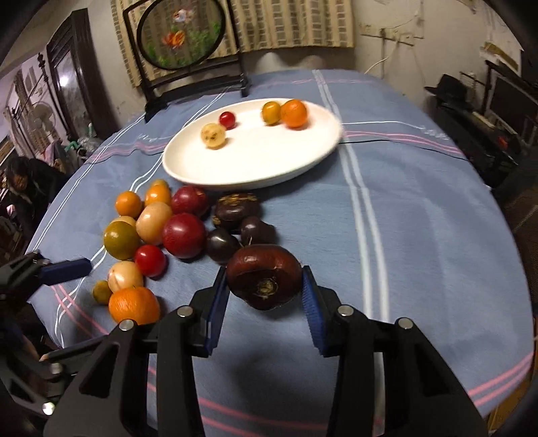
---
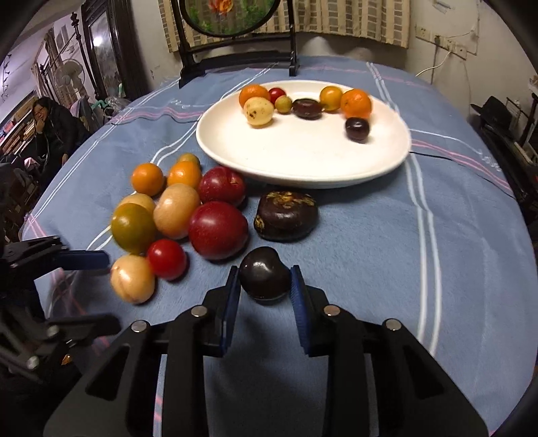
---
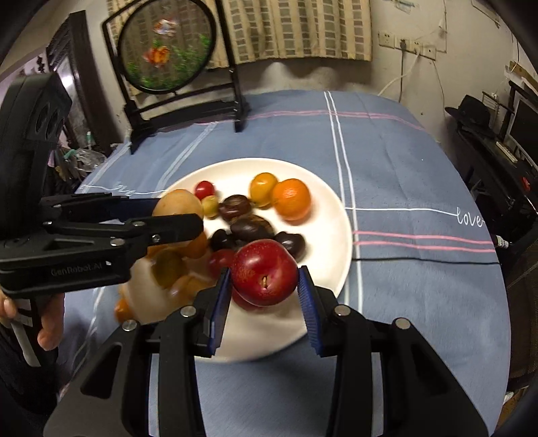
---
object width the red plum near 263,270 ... 1.4 inches
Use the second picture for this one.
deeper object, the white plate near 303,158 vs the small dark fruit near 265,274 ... the white plate
